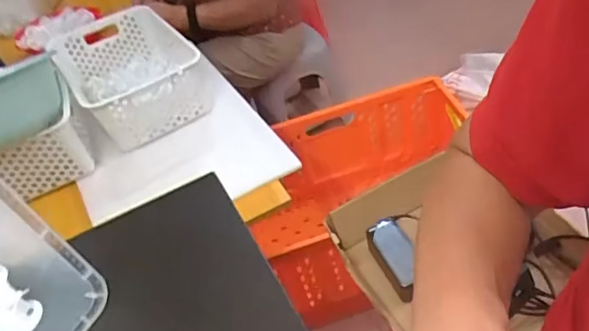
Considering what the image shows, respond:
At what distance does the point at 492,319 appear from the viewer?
0.202 meters

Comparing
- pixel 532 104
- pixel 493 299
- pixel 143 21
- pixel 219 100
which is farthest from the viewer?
pixel 143 21

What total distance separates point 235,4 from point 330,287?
2.344 feet

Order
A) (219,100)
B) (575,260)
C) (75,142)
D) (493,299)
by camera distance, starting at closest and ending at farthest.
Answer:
(493,299)
(575,260)
(75,142)
(219,100)

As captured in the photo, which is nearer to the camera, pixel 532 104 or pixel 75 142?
pixel 532 104

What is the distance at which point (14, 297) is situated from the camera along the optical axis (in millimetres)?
393

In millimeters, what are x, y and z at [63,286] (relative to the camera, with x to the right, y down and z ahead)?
(-171, 92, 406)

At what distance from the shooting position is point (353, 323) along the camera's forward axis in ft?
4.078

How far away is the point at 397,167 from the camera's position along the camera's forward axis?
4.987 ft

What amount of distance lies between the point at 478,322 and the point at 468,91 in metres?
1.292

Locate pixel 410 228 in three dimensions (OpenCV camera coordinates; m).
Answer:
(0.201, 0.108, 0.861)

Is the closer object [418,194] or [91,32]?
[418,194]

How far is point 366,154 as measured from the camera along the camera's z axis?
4.742 feet

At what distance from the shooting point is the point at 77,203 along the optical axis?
35.99 inches

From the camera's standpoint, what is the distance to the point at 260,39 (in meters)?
1.373

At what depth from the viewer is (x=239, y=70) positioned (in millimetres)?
1363

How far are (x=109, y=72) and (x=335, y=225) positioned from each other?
1.940 feet

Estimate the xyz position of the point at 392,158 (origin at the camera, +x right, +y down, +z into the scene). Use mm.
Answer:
(292, -20, 1490)

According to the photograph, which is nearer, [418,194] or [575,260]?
[575,260]

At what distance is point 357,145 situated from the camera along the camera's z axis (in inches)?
55.85

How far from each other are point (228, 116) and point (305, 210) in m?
0.573

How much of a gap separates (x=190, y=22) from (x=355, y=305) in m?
0.768

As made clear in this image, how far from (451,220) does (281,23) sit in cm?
120.5
